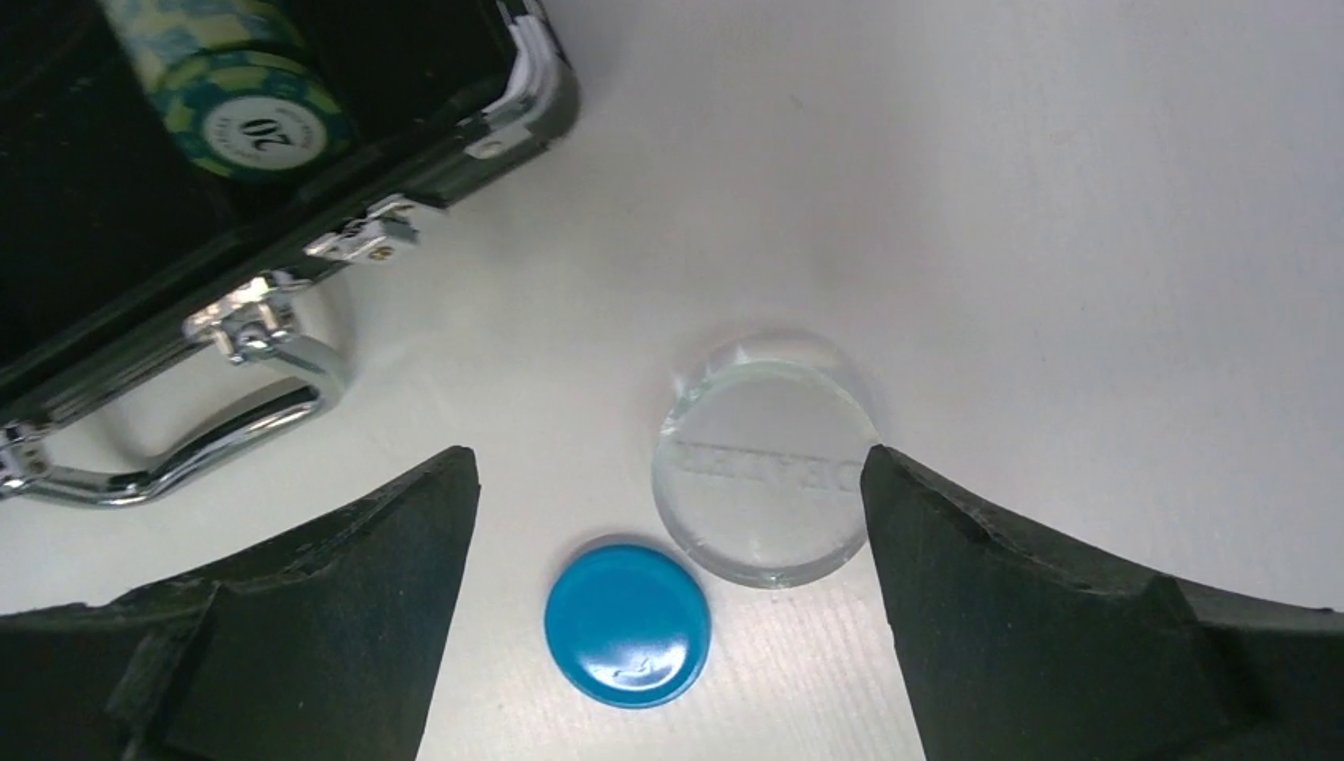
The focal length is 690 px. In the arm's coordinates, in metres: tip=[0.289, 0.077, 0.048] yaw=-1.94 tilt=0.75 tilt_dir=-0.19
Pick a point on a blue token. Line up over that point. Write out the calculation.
Blue token: pixel (628, 611)
Where the gripper would land: (697, 416)
Error right in the image ≈ -0.019 m
Error up in the image ≈ -0.059 m
Image right, in the arm's axes = (cos(yaw), sin(yaw)) = (cos(-1.94), sin(-1.94)) = (-0.361, -0.933)
Image up, in the arm's axes = (-sin(yaw), cos(yaw)) = (0.933, -0.361)
Move = error right × image right + error up × image up = -0.019 × (-0.361, -0.933) + (-0.059) × (0.933, -0.361) = (-0.048, 0.039) m
New position = tip + move = (0.289, 0.077) + (-0.048, 0.039) = (0.241, 0.116) m
Distance to move = √((-0.048)² + 0.039²) = 0.062 m
Lined up before the move (within 0.02 m)? 0.062 ≥ 0.02, so no
